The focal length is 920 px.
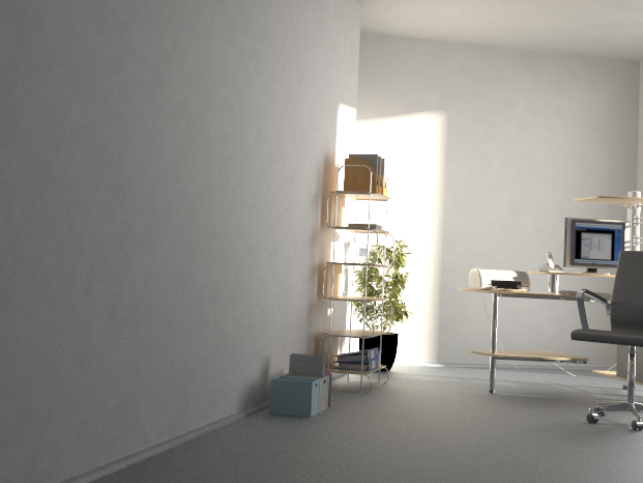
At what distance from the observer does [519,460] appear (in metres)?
4.27

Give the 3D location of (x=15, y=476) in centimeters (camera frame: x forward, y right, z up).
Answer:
(309, -101, -77)

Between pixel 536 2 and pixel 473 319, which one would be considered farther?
pixel 473 319

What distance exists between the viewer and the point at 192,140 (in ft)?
14.2

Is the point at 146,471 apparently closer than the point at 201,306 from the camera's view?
Yes

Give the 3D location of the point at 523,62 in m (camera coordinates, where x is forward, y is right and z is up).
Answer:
(8.59, 1.91, 1.69)

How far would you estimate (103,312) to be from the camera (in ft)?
11.8

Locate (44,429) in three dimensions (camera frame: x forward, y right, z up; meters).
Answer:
(3.25, -0.96, -0.65)

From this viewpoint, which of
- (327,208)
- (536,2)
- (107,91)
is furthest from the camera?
(536,2)

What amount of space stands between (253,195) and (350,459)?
1.69 meters

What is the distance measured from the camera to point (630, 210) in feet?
23.8

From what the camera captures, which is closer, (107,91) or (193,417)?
(107,91)

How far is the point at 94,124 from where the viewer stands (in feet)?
11.4

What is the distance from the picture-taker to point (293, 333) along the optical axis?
6.03 metres

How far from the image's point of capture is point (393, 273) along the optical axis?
831cm

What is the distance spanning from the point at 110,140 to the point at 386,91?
504 cm

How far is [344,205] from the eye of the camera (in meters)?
6.90

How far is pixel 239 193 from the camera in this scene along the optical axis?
16.3 feet

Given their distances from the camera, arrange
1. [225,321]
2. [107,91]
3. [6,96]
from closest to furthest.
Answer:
[6,96] → [107,91] → [225,321]

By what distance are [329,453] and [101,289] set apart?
1.35m

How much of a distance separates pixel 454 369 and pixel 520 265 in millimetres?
1209

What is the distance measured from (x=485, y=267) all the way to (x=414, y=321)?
0.84 m

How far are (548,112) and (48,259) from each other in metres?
6.37
